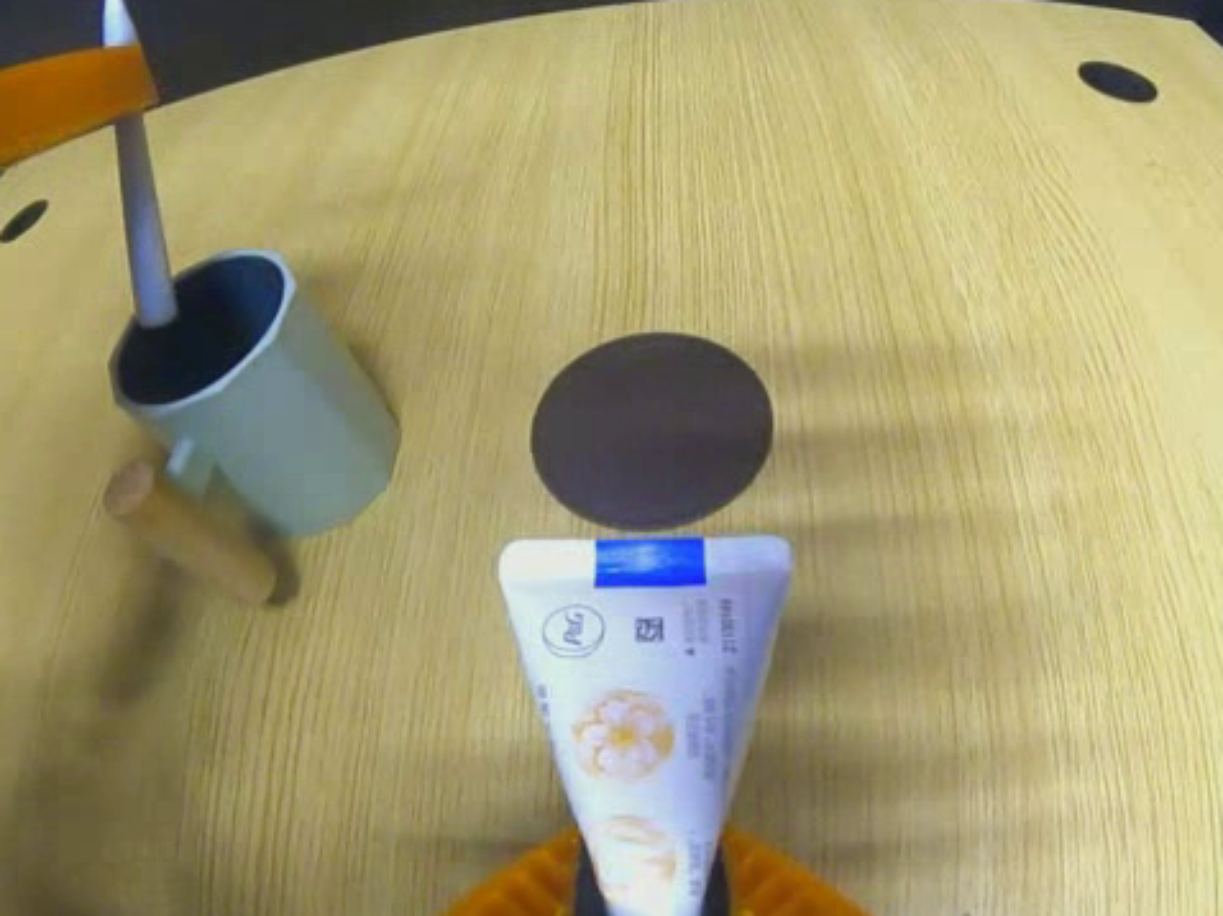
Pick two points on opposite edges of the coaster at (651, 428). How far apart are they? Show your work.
Actual span ≈ 8.5 cm
Edge pixels: (530, 432), (773, 432)
Span in the image = 773 - 530 = 243 px
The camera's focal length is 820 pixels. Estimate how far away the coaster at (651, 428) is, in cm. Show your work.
Distance = focal length · actual span / span in the image = 820 · 8.5 / 243 = 28.7 cm
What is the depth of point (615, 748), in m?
0.119
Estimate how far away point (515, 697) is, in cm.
23.9
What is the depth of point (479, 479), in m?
0.285
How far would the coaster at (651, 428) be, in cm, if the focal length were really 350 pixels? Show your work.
Distance = focal length · actual span / span in the image = 350 · 8.5 / 243 = 12.2 cm
